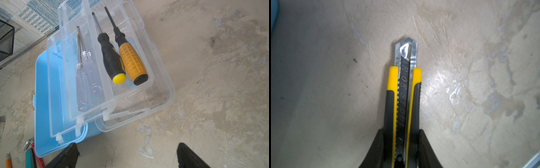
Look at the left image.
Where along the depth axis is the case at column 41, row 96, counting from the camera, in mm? 290
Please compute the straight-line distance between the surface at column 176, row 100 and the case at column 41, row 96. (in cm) 34.6
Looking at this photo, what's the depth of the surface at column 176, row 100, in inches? 8.9
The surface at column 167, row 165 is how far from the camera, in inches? 8.0
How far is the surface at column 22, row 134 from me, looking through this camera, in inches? 14.8
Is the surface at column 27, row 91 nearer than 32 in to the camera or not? Yes.
